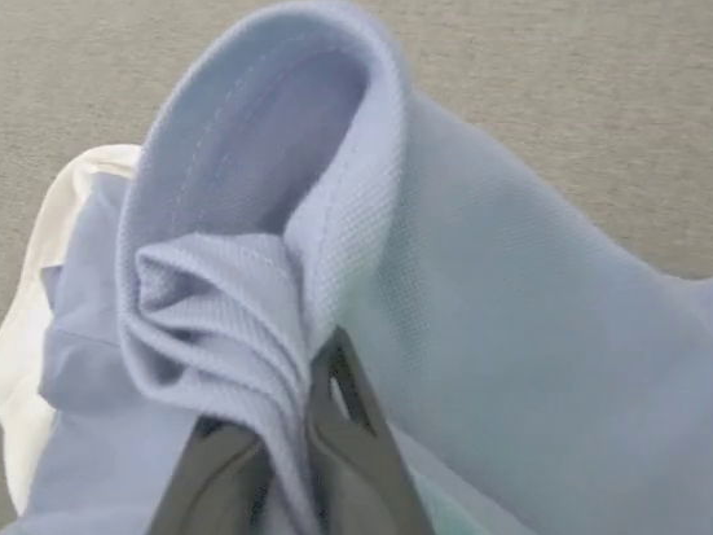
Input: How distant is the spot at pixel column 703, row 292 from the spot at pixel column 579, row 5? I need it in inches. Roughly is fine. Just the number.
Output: 6
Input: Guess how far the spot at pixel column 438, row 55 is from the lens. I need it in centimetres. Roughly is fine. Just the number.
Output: 29
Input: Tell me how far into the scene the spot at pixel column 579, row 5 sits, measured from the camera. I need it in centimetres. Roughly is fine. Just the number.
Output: 28
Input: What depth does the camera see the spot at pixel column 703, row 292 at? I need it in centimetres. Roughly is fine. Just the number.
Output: 20
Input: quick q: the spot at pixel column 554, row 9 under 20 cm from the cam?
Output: Nope
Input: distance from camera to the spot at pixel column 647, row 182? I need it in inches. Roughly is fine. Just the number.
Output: 9
